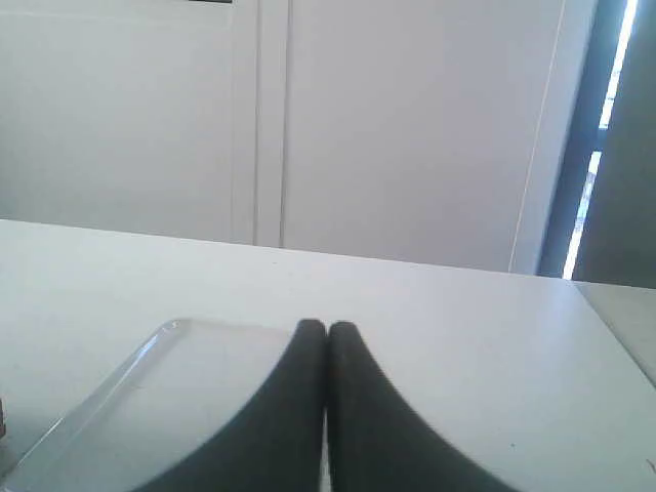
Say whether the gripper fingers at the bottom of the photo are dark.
Yes, they are dark.
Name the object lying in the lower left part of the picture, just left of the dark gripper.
It is a shallow, pale tray with a raised rim.
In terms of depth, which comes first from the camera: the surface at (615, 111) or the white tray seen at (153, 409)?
The white tray seen at (153, 409).
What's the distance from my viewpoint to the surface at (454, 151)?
0.954 m.
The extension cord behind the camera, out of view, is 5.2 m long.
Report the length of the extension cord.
5.2 m
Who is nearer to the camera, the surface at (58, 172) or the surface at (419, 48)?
The surface at (419, 48).
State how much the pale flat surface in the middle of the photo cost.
Can't tell from the photo.
